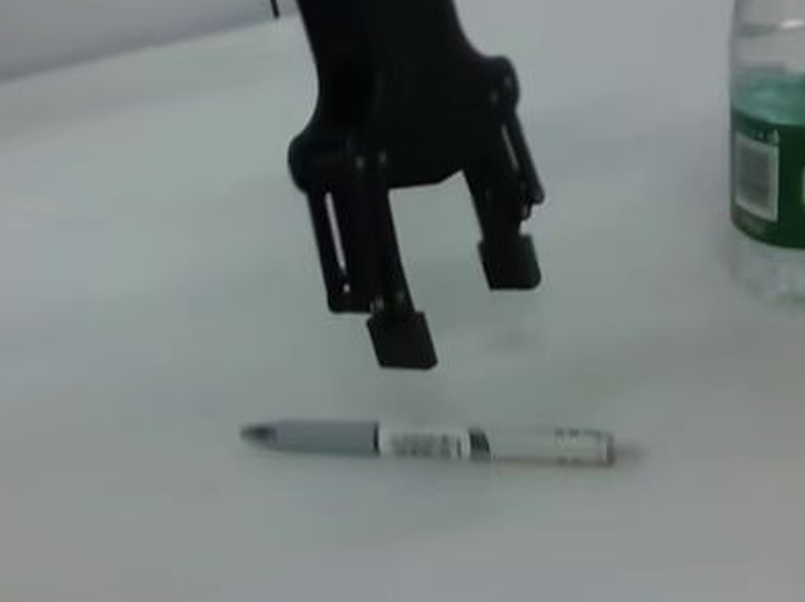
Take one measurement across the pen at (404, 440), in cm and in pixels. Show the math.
True span ≈ 13.9 cm
Edge pixels: (242, 434), (615, 449)
Span in pixels = √((615 - 242)² + (449 - 434)²) = 373 px
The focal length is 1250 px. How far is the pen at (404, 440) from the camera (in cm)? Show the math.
Depth = focal length · true span / span in pixels = 1250 · 13.9 / 373 = 46.6 cm
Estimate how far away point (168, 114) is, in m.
0.756
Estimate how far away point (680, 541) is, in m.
0.401
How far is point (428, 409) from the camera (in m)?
0.477
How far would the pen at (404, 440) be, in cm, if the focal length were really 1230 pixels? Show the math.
Depth = focal length · true span / span in pixels = 1230 · 13.9 / 373 = 45.8 cm
